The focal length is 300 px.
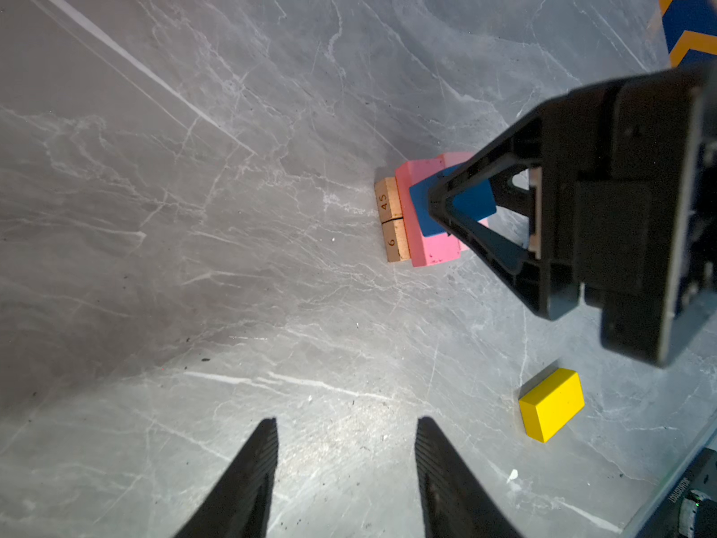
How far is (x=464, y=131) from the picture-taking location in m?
0.25

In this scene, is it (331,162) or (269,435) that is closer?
(269,435)

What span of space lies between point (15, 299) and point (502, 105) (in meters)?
0.34

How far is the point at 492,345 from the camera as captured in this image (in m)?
0.24

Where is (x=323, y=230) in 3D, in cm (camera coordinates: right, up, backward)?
(-2.2, 2.2, -18.5)

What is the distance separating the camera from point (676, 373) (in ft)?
1.26

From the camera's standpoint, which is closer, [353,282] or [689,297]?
[689,297]

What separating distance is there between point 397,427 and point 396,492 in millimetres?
37

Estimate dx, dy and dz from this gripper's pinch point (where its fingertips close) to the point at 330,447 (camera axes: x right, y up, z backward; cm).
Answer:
(-1.3, -4.9, -8.4)

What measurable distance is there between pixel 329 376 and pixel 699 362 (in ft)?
1.71

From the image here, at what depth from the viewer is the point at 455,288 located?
23.1cm

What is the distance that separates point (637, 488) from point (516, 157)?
16.09 inches

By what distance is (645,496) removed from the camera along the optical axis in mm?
334

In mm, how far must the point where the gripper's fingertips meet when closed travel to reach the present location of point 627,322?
84

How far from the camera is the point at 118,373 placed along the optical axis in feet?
0.44

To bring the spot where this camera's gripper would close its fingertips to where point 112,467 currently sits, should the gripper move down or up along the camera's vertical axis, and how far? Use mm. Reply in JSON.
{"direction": "down", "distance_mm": 34}

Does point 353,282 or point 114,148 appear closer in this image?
point 114,148

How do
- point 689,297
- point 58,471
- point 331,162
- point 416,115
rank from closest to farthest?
1. point 689,297
2. point 58,471
3. point 331,162
4. point 416,115

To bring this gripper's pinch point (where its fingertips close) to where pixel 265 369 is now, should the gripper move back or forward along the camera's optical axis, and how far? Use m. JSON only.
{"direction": "forward", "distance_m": 0.070}

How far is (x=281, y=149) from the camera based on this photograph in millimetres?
176

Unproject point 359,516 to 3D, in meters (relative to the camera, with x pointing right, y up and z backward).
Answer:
(0.000, -0.140, -0.185)

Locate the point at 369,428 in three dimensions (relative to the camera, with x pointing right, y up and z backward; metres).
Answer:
(0.006, -0.094, -0.192)

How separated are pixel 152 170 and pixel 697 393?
626mm

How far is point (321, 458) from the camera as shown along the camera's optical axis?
0.18 metres

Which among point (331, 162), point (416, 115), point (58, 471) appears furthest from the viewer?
point (416, 115)

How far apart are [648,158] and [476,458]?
0.23 metres

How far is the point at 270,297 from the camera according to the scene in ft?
0.55
